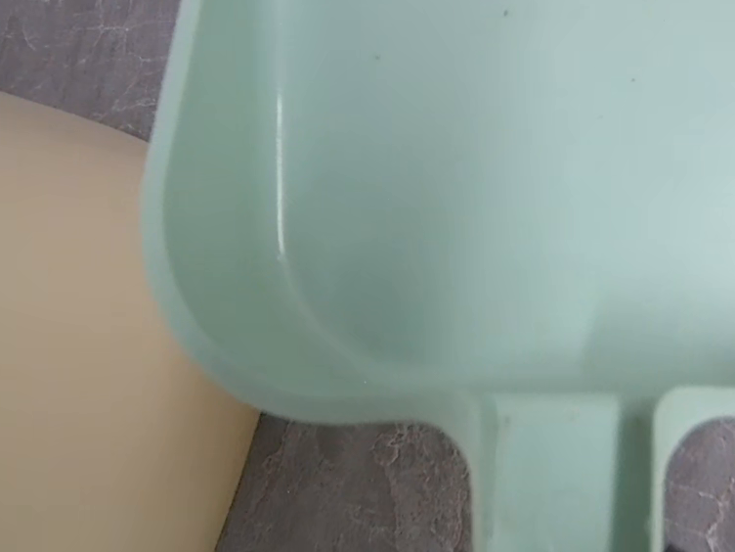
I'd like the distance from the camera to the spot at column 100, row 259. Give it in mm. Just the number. 215
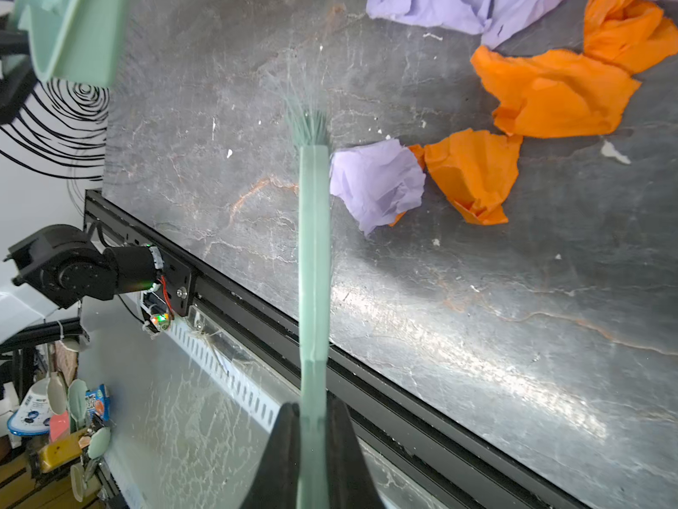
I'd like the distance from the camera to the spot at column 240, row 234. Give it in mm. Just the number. 327
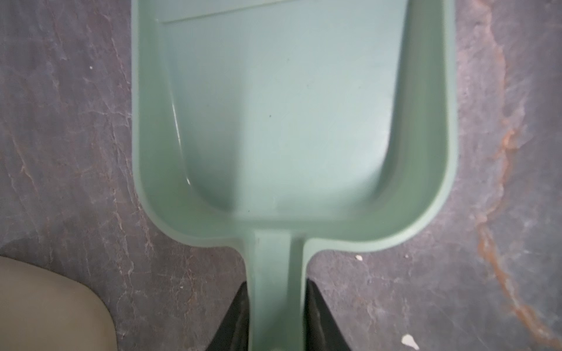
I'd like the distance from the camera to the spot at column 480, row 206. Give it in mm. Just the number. 97
